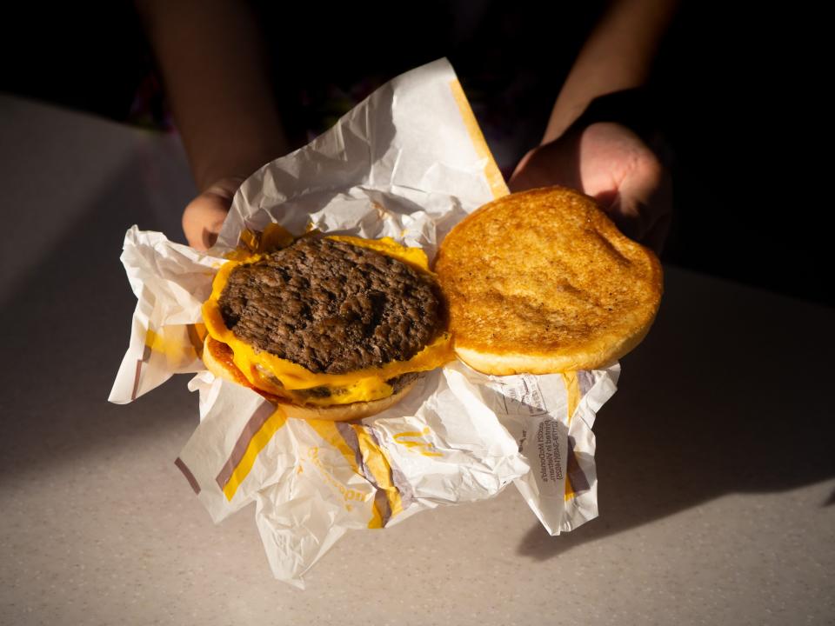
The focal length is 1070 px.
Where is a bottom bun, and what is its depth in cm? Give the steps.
Pixel: (331, 412)
Edge pixels: (203, 362), (384, 410)
Apparent size = √((384 - 203)² + (410 - 362)²) = 187 px
Actual size ≈ 8.1 cm
Distance = focal length · actual size / apparent size = 1070 · 8.1 / 187 = 46.3 cm
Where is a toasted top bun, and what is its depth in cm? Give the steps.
Pixel: (546, 284)
Edge pixels: (438, 277), (659, 293)
Apparent size = √((659 - 438)² + (293 - 277)²) = 222 px
Actual size ≈ 10.3 cm
Distance = focal length · actual size / apparent size = 1070 · 10.3 / 222 = 49.6 cm
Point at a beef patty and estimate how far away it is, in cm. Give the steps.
Pixel: (331, 306)
Edge pixels: (220, 297), (439, 315)
Apparent size = √((439 - 220)² + (315 - 297)²) = 220 px
Actual size ≈ 9.9 cm
Distance = focal length · actual size / apparent size = 1070 · 9.9 / 220 = 48.1 cm
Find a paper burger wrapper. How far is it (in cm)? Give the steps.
Pixel: (436, 420)
Edge pixels: (314, 142), (401, 520)
Apparent size = √((401 - 314)² + (520 - 142)²) = 388 px
Actual size ≈ 17.2 cm
Distance = focal length · actual size / apparent size = 1070 · 17.2 / 388 = 47.4 cm
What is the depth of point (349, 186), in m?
0.555
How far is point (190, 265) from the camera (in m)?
0.498
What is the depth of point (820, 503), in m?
0.504
